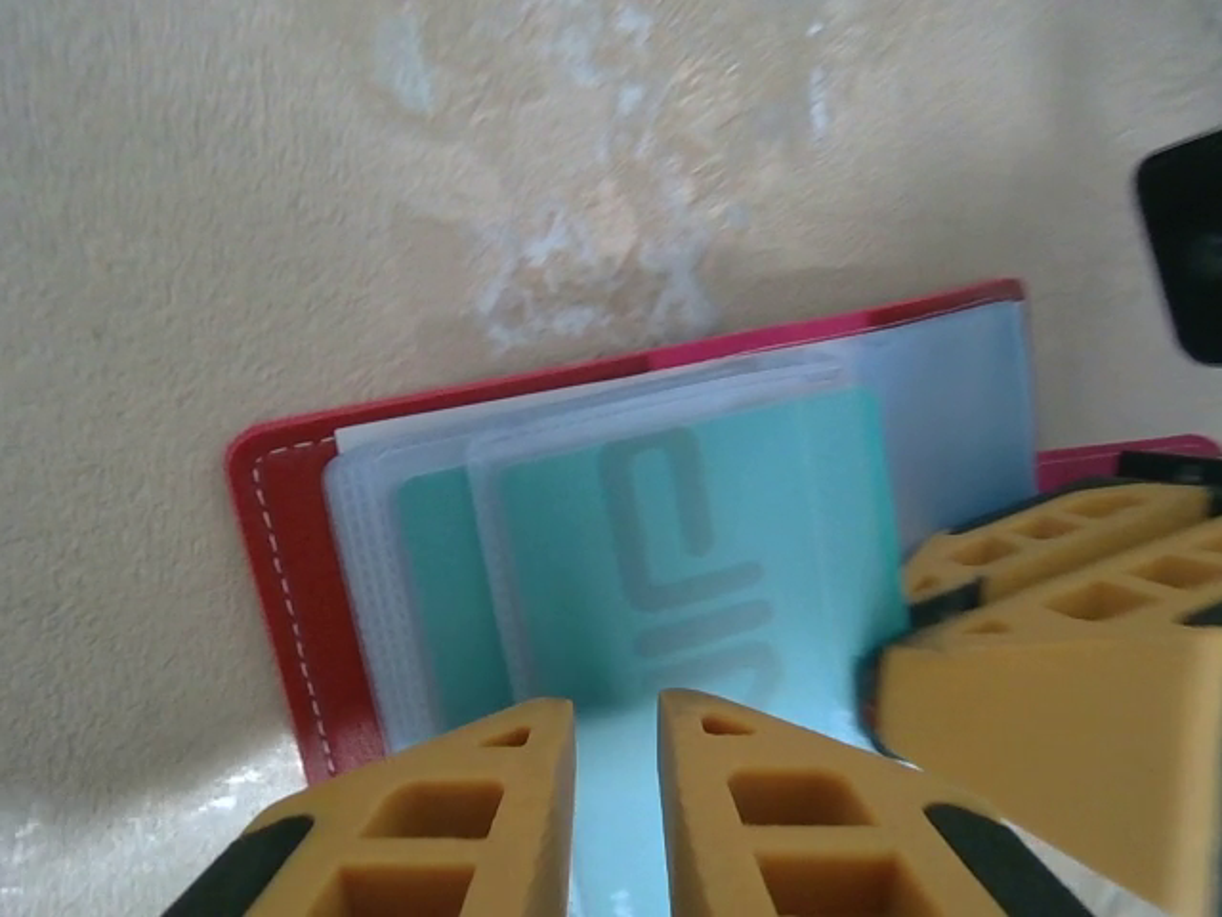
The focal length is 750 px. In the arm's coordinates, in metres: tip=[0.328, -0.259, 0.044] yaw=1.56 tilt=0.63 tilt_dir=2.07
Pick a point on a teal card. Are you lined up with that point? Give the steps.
Teal card: at (726, 554)
Spot straight below the gripper: (586, 705)
Gap right in the picture: about 0.019 m
Gap up in the picture: about 0.019 m
Picture right, in the arm's axes = (cos(yaw), sin(yaw)) = (cos(1.56), sin(1.56)) = (0.011, 1.000)
Picture up, in the arm's axes = (-sin(yaw), cos(yaw)) = (-1.000, 0.011)
Move = gap right * picture right + gap up * picture up = 0.019 * (0.011, 1.000) + 0.019 * (-1.000, 0.011) = (-0.019, 0.019) m
New position = tip + move = (0.328, -0.259) + (-0.019, 0.019) = (0.309, -0.240) m
Distance to move = sqrt((-0.019)^2 + 0.019^2) = 0.027 m
Lined up (within 0.02 m)? 0.027 >= 0.02, so no
